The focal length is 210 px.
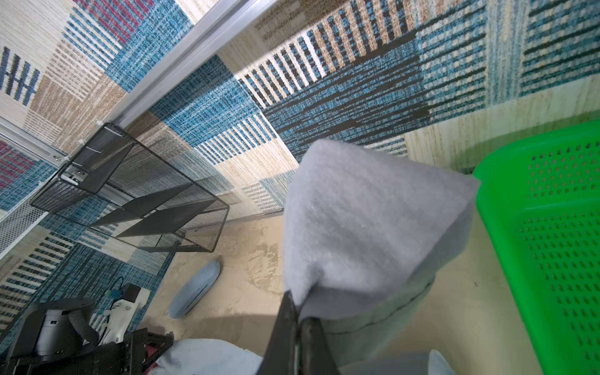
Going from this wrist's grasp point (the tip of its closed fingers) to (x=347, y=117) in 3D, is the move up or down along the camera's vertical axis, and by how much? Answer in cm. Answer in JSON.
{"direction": "up", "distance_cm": 16.0}

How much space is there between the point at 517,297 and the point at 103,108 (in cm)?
69.9

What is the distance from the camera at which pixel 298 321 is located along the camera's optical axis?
0.249 feet

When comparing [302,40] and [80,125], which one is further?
[80,125]

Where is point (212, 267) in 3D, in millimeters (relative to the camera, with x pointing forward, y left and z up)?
(551, 219, -202)

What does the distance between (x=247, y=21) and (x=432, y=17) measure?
0.213 meters

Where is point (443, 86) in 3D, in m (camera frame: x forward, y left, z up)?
(0.297, -0.207, 0.131)

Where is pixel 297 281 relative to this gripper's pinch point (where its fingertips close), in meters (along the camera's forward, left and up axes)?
(-0.006, -0.002, 0.013)

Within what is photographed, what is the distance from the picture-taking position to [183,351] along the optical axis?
0.414m

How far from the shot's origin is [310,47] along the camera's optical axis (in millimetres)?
294

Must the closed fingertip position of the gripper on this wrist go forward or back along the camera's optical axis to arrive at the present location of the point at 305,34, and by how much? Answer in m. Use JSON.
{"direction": "forward", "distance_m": 0.188}

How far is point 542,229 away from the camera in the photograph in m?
0.271

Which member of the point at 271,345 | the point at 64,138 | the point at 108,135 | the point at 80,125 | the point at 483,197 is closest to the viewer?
the point at 271,345

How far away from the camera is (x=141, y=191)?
674 mm

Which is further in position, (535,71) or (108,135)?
(108,135)

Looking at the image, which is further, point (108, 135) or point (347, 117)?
point (108, 135)

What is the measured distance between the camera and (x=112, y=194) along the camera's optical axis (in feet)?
2.250

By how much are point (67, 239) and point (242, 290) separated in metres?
0.547

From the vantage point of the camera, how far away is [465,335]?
258mm

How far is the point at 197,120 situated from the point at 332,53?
0.291 metres

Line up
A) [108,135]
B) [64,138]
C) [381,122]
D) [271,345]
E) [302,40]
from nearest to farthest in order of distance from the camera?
[271,345], [302,40], [381,122], [108,135], [64,138]

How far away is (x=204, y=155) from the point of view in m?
0.511

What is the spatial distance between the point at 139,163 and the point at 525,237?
2.618 feet

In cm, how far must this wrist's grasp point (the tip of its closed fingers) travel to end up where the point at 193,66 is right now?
28.6

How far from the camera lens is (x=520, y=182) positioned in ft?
0.898

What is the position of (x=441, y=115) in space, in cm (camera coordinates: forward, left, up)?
(32.8, -22.5, 10.1)
